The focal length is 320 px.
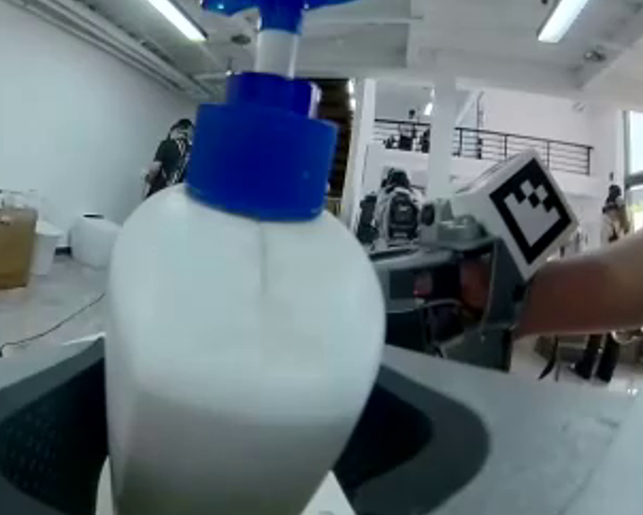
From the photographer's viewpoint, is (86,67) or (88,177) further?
(88,177)

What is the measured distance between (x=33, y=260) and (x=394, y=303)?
10.375 ft

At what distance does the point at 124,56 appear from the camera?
287.2 centimetres

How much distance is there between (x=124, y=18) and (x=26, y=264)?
3.000 m

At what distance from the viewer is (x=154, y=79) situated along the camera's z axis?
3.649m

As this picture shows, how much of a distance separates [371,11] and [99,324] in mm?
3588

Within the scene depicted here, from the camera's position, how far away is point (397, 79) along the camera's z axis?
11.519ft

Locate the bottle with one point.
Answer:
[245,326]

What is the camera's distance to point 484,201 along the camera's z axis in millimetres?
208

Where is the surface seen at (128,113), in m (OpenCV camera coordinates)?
(-2.463, -1.844, 3.382)

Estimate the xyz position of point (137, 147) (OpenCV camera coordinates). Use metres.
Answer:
(-2.481, -1.459, 3.714)

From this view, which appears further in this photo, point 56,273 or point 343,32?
point 343,32

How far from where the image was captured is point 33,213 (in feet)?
5.977

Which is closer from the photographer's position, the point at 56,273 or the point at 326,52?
the point at 56,273

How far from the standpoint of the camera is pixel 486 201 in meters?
0.207

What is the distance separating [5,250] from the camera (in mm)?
1653

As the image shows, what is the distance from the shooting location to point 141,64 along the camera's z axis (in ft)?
10.420

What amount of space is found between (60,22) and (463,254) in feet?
12.734
